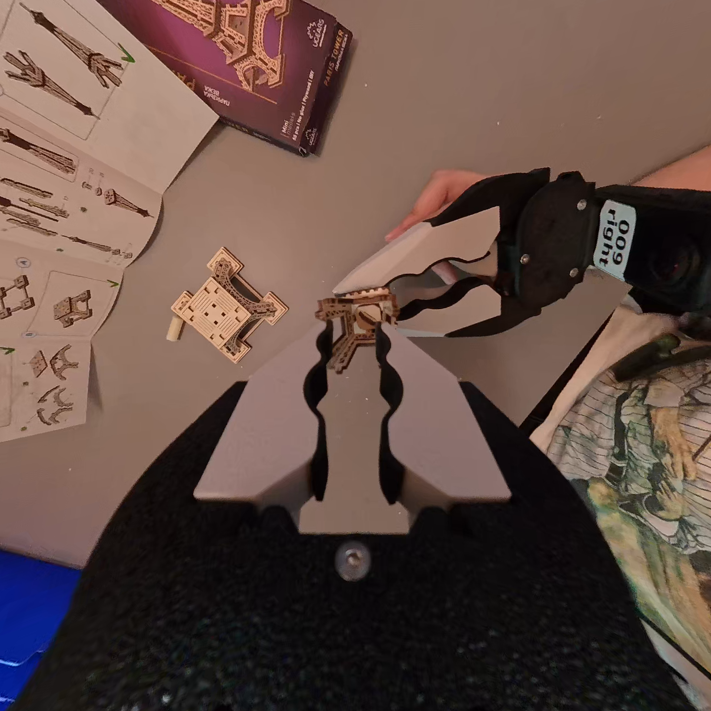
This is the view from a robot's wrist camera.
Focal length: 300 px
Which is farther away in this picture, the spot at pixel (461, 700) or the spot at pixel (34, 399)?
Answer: spot at pixel (34, 399)
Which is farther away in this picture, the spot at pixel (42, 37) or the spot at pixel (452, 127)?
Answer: spot at pixel (452, 127)
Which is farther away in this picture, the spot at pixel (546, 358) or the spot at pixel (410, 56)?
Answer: spot at pixel (546, 358)
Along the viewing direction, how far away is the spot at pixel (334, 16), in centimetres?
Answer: 23.7
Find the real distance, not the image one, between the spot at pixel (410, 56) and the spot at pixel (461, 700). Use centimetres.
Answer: 35.8
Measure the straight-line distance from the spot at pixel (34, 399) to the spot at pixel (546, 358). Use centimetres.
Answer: 50.9
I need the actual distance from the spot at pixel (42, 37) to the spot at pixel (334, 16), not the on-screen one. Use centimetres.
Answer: 19.6
